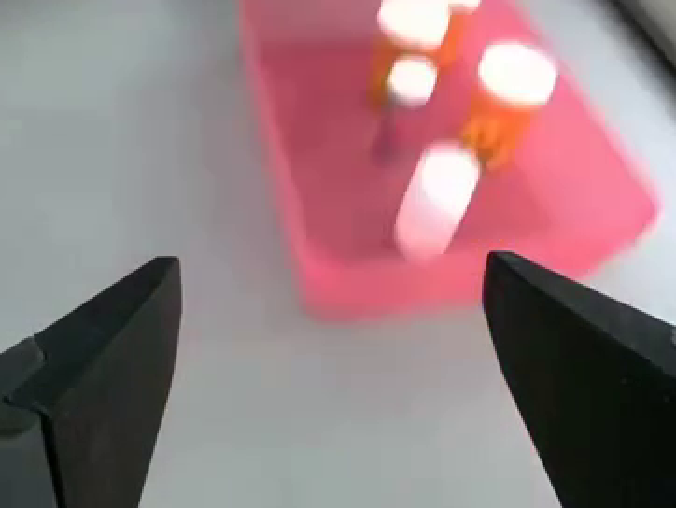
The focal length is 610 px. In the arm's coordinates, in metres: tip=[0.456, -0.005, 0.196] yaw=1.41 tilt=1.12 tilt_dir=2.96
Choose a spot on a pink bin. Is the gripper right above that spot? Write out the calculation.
Pink bin: pixel (563, 208)
Spot straight below the gripper: below the picture
Error right in the picture: about 0.166 m
Error up in the picture: about 0.183 m
Picture right, in the arm's axes = (cos(yaw), sin(yaw)) = (cos(1.41), sin(1.41)) = (0.160, 0.987)
Picture up, in the arm's axes = (-sin(yaw), cos(yaw)) = (-0.987, 0.160)
Move = error right * picture right + error up * picture up = 0.166 * (0.160, 0.987) + 0.183 * (-0.987, 0.160) = (-0.154, 0.193) m
Target = tip + move = (0.456, -0.005) + (-0.154, 0.193) = (0.302, 0.188) m
Length of the move = sqrt((-0.154)^2 + 0.193^2) = 0.247 m
Lined up (within 0.02 m)? 0.247 >= 0.02, so no
